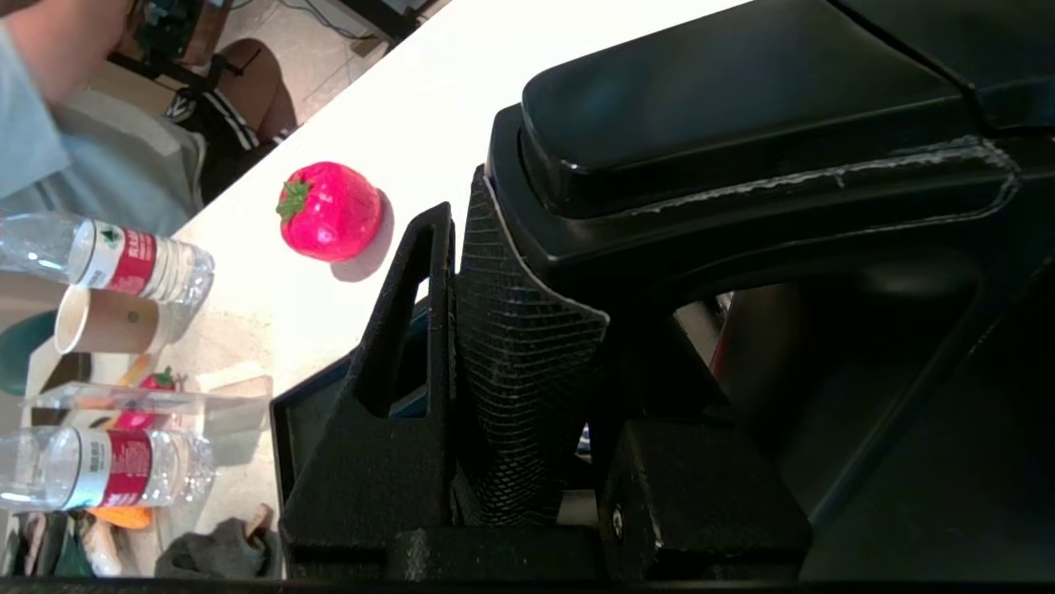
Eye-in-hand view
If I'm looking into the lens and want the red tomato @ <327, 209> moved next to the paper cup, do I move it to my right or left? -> Right
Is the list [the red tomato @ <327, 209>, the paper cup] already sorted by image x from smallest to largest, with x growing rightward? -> No
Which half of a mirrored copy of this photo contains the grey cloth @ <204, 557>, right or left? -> Right
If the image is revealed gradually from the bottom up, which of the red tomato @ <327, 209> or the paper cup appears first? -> The paper cup
